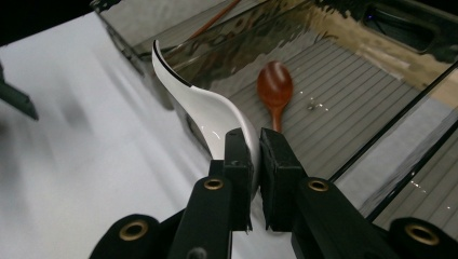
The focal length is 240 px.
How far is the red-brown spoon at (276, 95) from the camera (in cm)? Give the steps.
Real size ≈ 3.7 cm
Edges: (263, 101), (293, 88)
Size in the image = sqrt((293 - 263)^2 + (101 - 88)^2) = 33 px
Depth = focal length * real size / size in the image = 240 * 3.7 / 33 = 26.9 cm
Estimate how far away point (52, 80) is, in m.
0.329
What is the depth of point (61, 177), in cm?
24.3
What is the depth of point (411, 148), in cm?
23.2
